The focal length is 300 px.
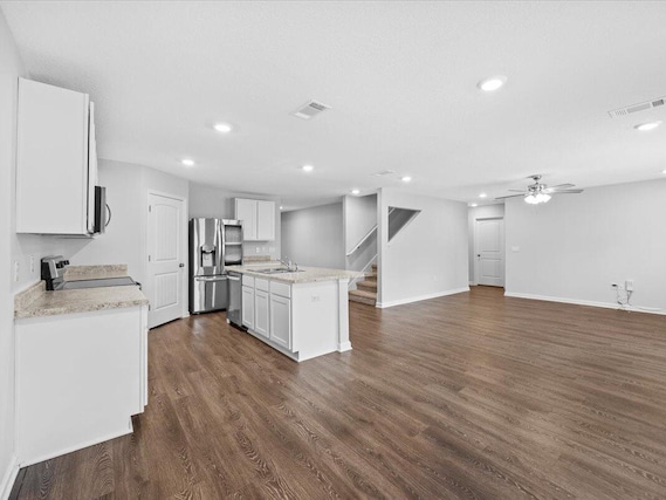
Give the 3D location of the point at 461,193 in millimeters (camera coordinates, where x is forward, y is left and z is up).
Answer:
(7006, -3084, 1331)

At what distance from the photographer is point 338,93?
233 centimetres

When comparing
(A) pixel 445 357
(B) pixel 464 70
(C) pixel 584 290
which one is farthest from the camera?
(C) pixel 584 290

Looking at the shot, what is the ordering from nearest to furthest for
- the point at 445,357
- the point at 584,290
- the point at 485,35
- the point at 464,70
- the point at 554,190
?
1. the point at 485,35
2. the point at 464,70
3. the point at 445,357
4. the point at 554,190
5. the point at 584,290

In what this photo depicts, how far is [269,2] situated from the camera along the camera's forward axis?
148 cm

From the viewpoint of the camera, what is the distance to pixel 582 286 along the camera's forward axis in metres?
6.28

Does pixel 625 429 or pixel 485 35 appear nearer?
pixel 485 35

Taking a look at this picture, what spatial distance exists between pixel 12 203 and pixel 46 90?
0.72 metres

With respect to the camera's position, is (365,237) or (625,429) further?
(365,237)

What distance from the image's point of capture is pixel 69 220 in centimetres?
197

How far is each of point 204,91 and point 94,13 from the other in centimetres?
81

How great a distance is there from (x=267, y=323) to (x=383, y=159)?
269cm

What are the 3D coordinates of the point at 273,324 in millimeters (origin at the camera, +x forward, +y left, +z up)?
(3710, 718, -921)

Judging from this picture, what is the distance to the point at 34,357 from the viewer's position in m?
1.84

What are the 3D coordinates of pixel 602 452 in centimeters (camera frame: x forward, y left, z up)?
(180, -168, -126)

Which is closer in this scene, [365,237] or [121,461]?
[121,461]

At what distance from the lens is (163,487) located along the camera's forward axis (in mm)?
1629

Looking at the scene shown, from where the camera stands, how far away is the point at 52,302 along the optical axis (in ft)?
6.80

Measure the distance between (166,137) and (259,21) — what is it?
2268mm

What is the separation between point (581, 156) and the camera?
3914 millimetres

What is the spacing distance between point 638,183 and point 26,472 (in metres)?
8.99

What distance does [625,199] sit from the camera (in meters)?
5.74

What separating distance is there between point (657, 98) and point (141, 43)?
12.5 feet
